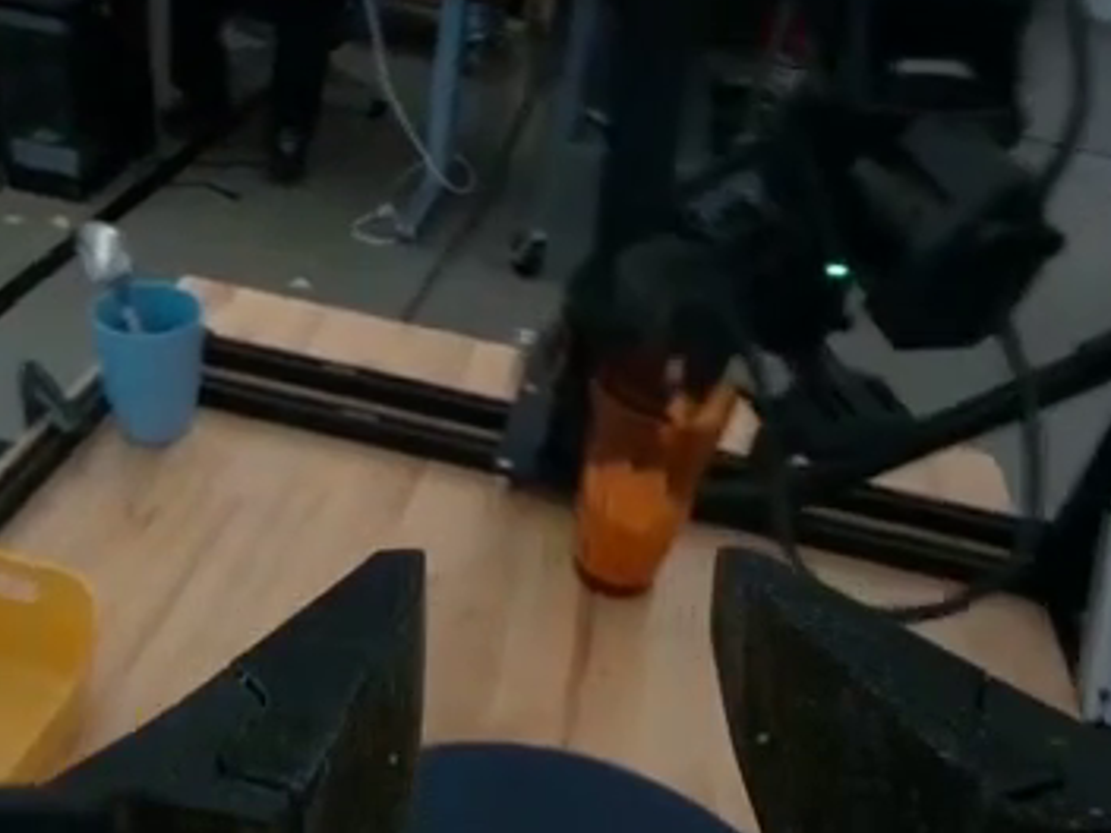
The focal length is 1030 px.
Could a parallel gripper set to 11 cm close around the orange cup @ x=654, y=430? (Y/N)
Y.
So how far away from us is the orange cup @ x=654, y=430 in this picture in cm? Reply in plain English.
Roughly 63.5 cm.
